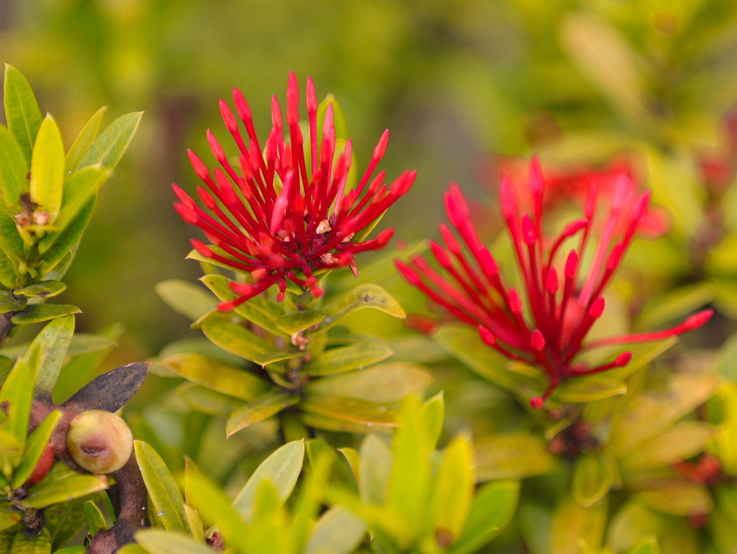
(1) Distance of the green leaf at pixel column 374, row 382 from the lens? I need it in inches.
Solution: 6.0 inches
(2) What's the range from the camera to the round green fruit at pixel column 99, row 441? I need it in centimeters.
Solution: 12.9 centimeters
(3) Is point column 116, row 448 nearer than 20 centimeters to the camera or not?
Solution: yes
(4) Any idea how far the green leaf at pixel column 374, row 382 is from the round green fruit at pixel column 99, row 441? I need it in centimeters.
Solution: 4.5 centimeters
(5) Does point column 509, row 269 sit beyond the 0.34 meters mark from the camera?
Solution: no
